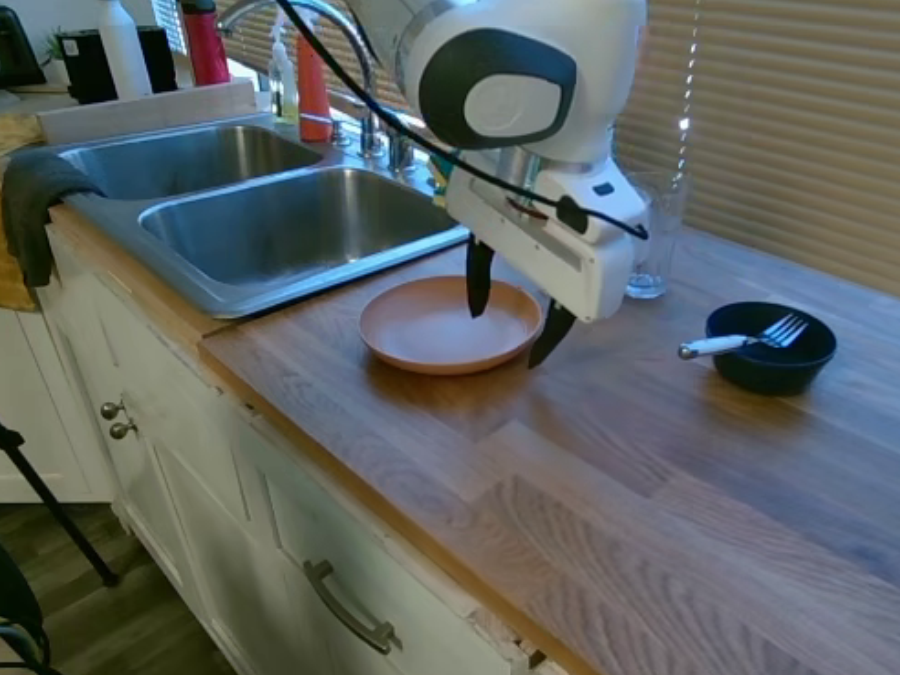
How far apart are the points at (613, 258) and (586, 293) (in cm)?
4.0
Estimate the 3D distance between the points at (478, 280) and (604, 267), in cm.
17.3
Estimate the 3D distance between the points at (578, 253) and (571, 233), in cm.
2.4
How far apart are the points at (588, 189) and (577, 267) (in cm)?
6.6
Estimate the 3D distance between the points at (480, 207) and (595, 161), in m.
0.133
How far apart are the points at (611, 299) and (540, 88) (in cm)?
18.4
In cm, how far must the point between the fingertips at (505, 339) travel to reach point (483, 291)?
5.2
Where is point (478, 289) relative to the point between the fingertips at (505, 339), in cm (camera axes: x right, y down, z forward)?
-2.7, -4.8, -1.4
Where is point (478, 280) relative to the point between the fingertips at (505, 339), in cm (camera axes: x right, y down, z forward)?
-2.6, -5.6, -1.9
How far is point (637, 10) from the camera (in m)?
0.488
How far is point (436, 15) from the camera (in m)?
0.464
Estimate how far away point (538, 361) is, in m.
0.681
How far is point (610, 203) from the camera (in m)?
0.554
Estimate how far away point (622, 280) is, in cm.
58.6
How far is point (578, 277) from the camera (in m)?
0.590
